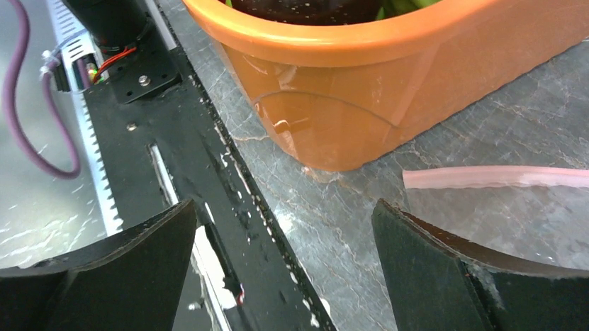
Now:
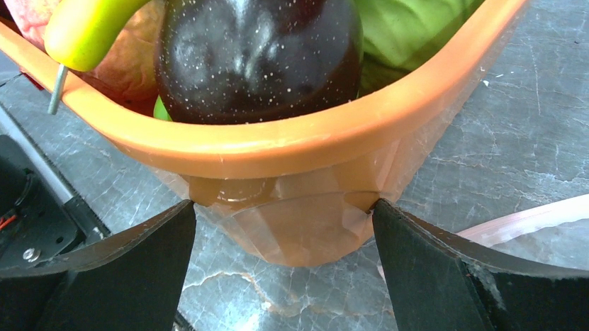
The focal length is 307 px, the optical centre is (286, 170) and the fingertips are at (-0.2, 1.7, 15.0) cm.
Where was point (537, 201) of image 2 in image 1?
[574, 166]
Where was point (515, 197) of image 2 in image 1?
[555, 157]
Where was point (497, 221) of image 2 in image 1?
[523, 168]
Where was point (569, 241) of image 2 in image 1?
[582, 203]
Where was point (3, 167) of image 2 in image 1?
[133, 5]
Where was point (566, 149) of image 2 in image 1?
out of view
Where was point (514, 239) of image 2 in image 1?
[531, 186]
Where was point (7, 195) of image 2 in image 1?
[132, 29]
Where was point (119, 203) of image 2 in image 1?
[211, 62]
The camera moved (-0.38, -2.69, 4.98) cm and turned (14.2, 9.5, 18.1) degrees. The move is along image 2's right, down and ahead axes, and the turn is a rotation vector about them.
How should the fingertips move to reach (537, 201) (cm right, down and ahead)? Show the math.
Same point in image 1: (574, 166)
Lens distortion: small
With the camera's turn undone = (574, 166) rotated by (-14.2, -9.5, -18.1) degrees = (488, 166)
Parallax in x = 488 - 537 = -49 px
Pixels from centre = 488 - 286 = 202 px
Depth = (focal length * move right - pixels from centre * move ahead) / parallax = (307 * (-0.38) - 202 * 4.98) / (-49) = (-116.66 - 1005.96) / (-49) = -1122.62 / (-49) = 22.9 cm
Right of the camera ~ 18.9 cm
Down from the camera ~ 2.4 cm
From the fingertips = (right, down, depth) - fingertips = (18.9, 2.4, 22.9) - (-0.2, 1.7, 15.0) = (19.1, 0.7, 7.9) cm
Would closing now pinch that exact spot? no
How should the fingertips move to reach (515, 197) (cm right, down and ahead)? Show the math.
Same point in image 1: (555, 157)
Lens distortion: small
With the camera's turn undone = (555, 157) rotated by (-14.2, -9.5, -18.1) degrees = (471, 164)
Parallax in x = 471 - 515 = -44 px
Pixels from centre = 471 - 286 = 185 px
Depth = (focal length * move right - pixels from centre * move ahead) / parallax = (307 * (-0.38) - 185 * 4.98) / (-44) = (-116.66 - 921.3) / (-44) = -1037.96 / (-44) = 23.6 cm
Right of the camera ~ 17.8 cm
Down from the camera ~ 2.1 cm
From the fingertips = (right, down, depth) - fingertips = (17.8, 2.1, 23.6) - (-0.2, 1.7, 15.0) = (18.0, 0.4, 8.6) cm
Would closing now pinch that exact spot? no
